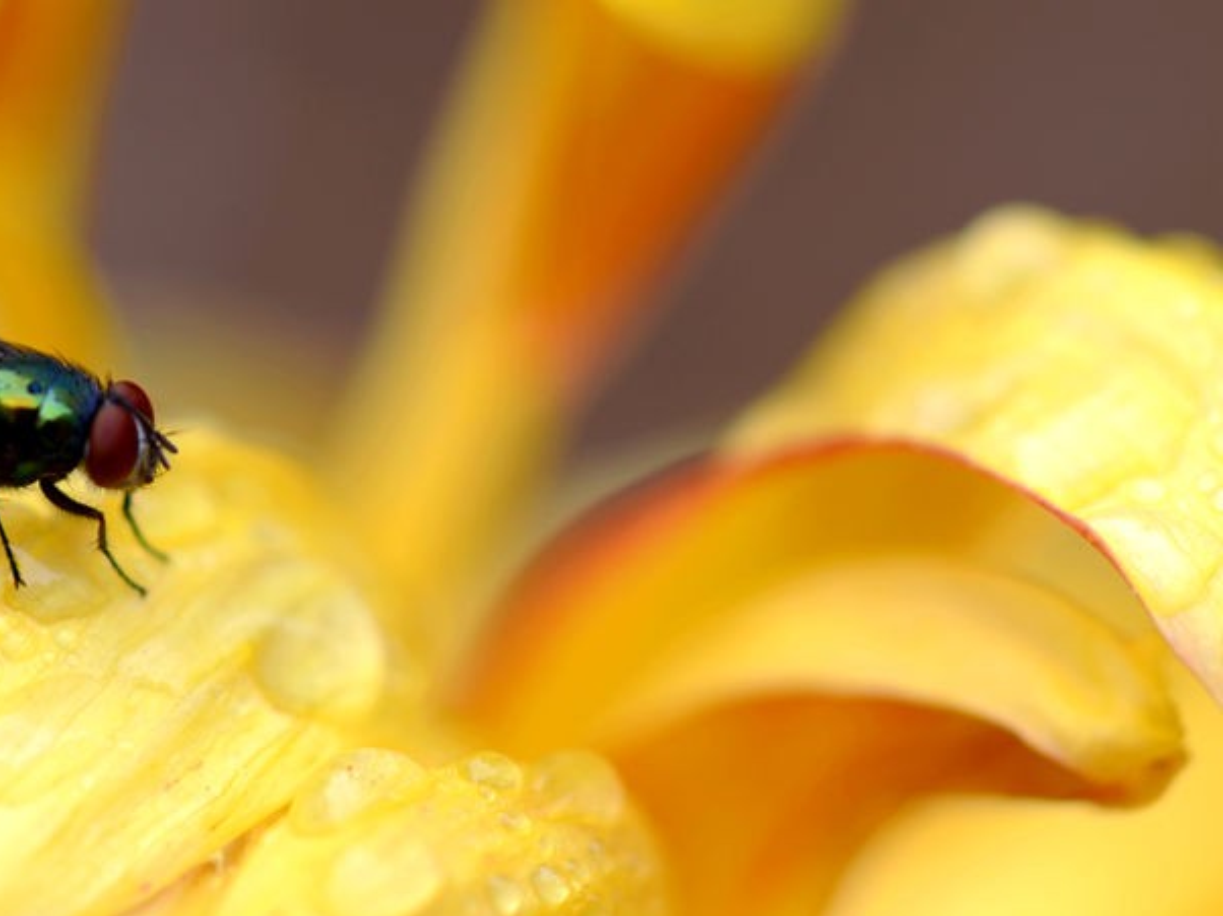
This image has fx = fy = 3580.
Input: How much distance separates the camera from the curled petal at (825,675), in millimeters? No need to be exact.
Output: 79
